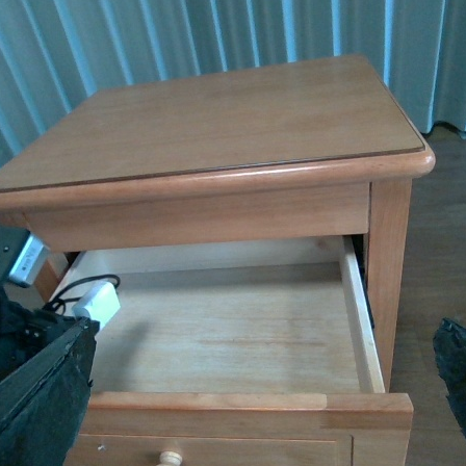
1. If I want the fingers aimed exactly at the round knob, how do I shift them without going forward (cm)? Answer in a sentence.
The planar move that aligns the end effector with the round knob is 4.7 cm left and 25.2 cm down.
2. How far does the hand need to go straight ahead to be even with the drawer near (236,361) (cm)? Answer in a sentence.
The along-axis distance from the fingertips to the drawer near (236,361) works out to 24.1 cm.
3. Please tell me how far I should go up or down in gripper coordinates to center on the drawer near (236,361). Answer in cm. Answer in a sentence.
The gripper's vertical error to the drawer near (236,361), expressed in its own frame, is 26.9 cm down.
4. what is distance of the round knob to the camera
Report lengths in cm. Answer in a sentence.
The range from the camera to the round knob is 33.1 cm.
